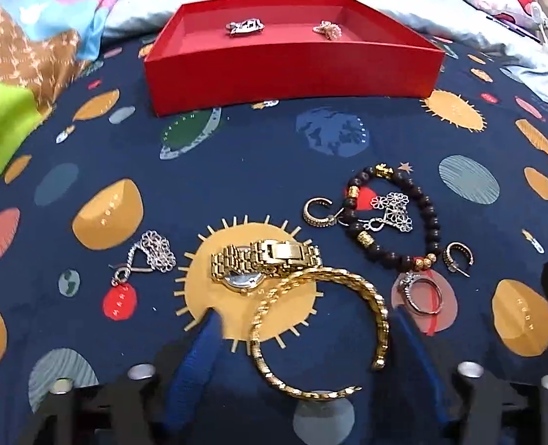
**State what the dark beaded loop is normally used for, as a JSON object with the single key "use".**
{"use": "worn around the wrist as jewelry"}

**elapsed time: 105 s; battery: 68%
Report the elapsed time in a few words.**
105 s

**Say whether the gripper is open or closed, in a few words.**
It is open.

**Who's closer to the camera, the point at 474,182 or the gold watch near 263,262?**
The gold watch near 263,262.

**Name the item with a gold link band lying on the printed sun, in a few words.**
a gold wristwatch

